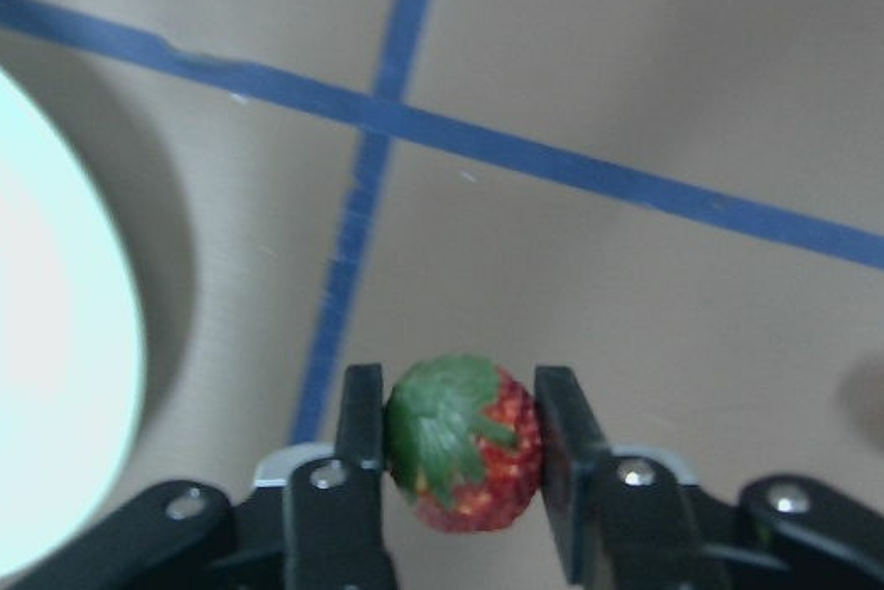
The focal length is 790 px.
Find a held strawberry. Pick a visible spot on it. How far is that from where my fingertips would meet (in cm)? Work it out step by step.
Where the fingertips would meet: pixel (461, 414), depth ≈ 15.9 cm
Held strawberry: pixel (460, 445), depth ≈ 13.5 cm
Ahead = object depth - fingertip depth = 13.5 - 15.9 = -2.4 cm
Right of the fingertips ≈ -0.2 cm
Down from the fingertips ≈ 0.0 cm
Straight-line distance = √(ahead² + right² + down²) = √((-2.4)² + (-0.2)² + 0.0²) = 2.4 cm
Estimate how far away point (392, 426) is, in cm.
14.3
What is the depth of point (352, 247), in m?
0.223
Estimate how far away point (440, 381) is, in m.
0.144
